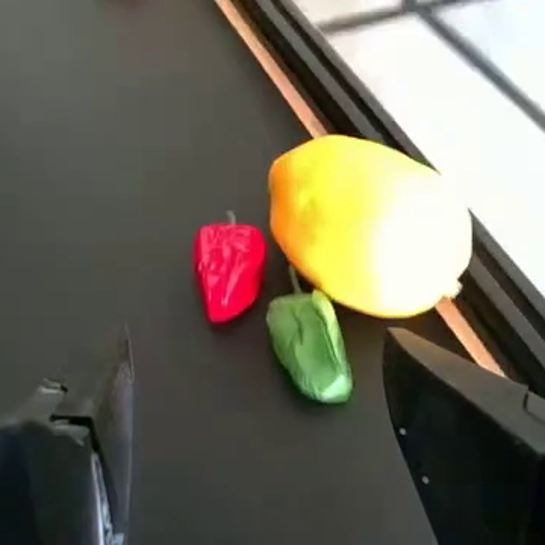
Q: Would moving the red pepper at <229, 244> a bit to the right, as the camera sees it, bring it sideways closer to the yellow lemon at <370, 218>? Format: JSON
A: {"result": "yes"}
Q: Is the yellow lemon at <370, 218> neither left of the centre nor in the exact middle of the photo? Format: JSON
A: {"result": "yes"}
Q: Suppose the length of the red pepper at <229, 244> minus the length of the yellow lemon at <370, 218> came out above zero. Must something have gone wrong? Format: JSON
A: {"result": "yes"}
